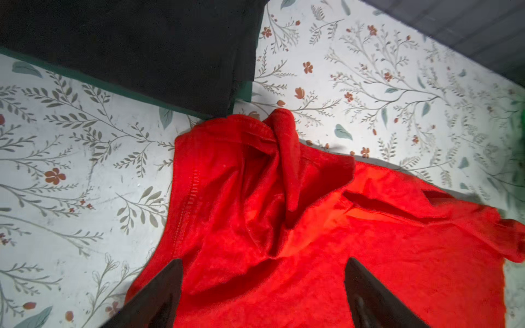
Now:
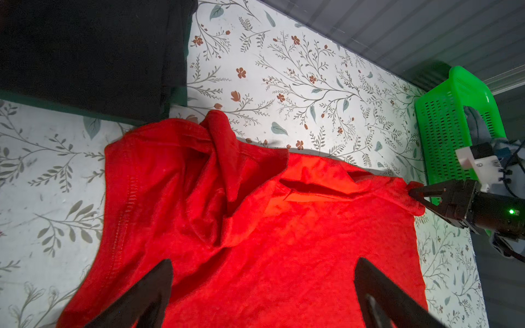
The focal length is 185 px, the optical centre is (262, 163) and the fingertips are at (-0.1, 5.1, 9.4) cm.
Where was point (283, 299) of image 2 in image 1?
[330, 321]
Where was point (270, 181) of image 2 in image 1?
[333, 193]
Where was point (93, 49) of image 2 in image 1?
[174, 42]
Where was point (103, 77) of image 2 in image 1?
[180, 70]
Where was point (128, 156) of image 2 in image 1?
[194, 149]
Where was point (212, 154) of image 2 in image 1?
[276, 157]
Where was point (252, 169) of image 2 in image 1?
[313, 176]
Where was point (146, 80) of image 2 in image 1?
[218, 74]
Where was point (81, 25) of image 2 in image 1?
[167, 17]
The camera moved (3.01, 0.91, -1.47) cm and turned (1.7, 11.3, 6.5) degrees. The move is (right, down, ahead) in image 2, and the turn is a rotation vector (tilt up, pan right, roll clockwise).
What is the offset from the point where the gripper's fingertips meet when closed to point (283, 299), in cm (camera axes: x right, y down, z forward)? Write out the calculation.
Match in image 1: (330, 321)
Lens distortion: small
Without the rotation = (330, 321) rotated by (-1.7, -11.3, -6.5) degrees = (309, 314)
Shift in x = 309 − 283 = 26 px
Pixels from centre = 309 − 262 = 47 px
Depth = (focal length × move right − pixels from centre × move ahead) / shift = (185 × 3.01 − 47 × (-1.47)) / 26 = (556.85 − (-69.09)) / 26 = 625.94 / 26 = 24.1 cm
Right of the camera ≈ 2.7 cm
Down from the camera ≈ 16.5 cm
Offset = (right, down, depth) − fingertips = (2.7, 16.5, 24.1) − (-0.1, 5.1, 9.4) = (2.8, 11.4, 14.7) cm
Would closing now pinch that exact spot? no
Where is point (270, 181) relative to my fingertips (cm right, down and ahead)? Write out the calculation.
Match in image 1: (333, 193)
Lens distortion: small
Without the rotation = (333, 193) rotated by (-1.7, -11.3, -6.5) degrees = (297, 191)
Shift in x = 297 − 270 = 27 px
Pixels from centre = 297 − 262 = 35 px
Depth = (focal length × move right − pixels from centre × move ahead) / shift = (185 × 3.01 − 35 × (-1.47)) / 27 = (556.85 − (-51.45)) / 27 = 608.3 / 27 = 22.5 cm
Right of the camera ≈ 0.9 cm
Down from the camera ≈ 2.0 cm
Offset = (right, down, depth) − fingertips = (0.9, 2.0, 22.5) − (-0.1, 5.1, 9.4) = (1.0, -3.1, 13.1) cm
Would closing now pinch that exact spot? no
